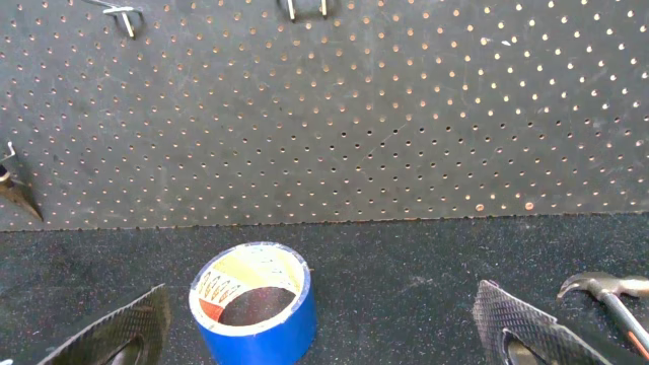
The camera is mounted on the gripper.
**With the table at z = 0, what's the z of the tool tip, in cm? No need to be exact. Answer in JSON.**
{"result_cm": 15}

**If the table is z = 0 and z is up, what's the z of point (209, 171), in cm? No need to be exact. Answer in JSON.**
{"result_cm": 7}

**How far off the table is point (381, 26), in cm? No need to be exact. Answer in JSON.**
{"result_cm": 20}

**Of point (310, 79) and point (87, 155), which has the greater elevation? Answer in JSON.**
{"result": "point (310, 79)"}

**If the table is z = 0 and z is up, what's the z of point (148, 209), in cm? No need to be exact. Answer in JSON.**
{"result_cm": 3}

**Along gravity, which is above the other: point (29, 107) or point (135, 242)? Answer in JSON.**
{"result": "point (29, 107)"}

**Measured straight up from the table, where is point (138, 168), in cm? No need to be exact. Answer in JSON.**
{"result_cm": 8}

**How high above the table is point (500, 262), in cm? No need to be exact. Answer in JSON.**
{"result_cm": 0}

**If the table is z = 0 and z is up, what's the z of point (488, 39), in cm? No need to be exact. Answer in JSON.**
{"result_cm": 18}

